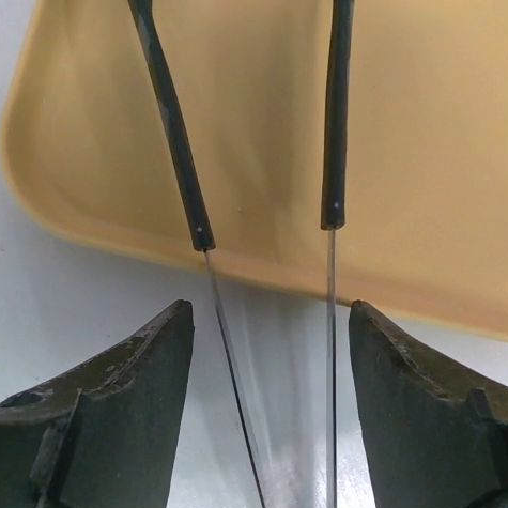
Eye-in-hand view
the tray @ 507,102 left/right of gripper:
right
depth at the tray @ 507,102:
177 millimetres
